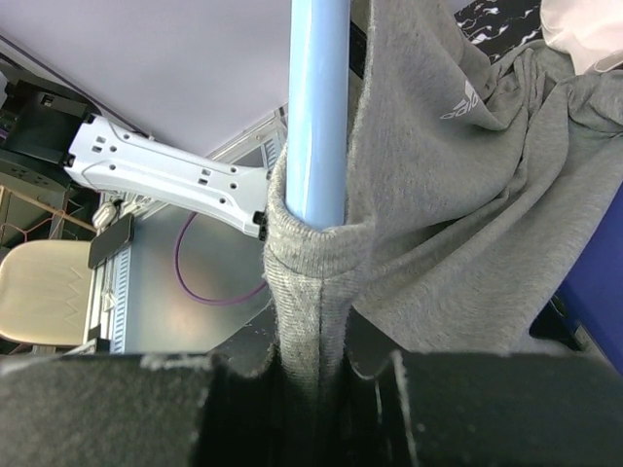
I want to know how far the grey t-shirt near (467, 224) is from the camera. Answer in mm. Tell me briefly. That's 332 millimeters.
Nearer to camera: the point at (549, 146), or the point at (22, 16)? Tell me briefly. The closer one is the point at (549, 146).
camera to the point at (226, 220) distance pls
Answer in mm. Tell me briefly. It's roughly 387 millimeters from the lens.
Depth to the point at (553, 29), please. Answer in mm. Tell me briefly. 443 millimeters.
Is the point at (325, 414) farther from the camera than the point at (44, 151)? no
